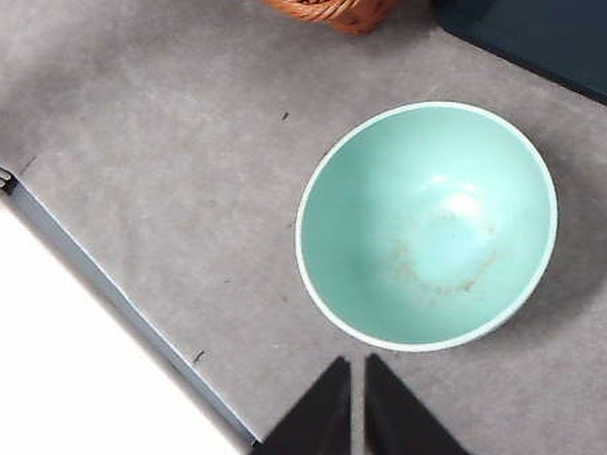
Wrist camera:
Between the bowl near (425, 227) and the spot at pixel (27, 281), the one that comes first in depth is the bowl near (425, 227).
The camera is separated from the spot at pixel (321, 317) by 33.8 centimeters.
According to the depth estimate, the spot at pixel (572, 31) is 33.0 centimeters from the camera.
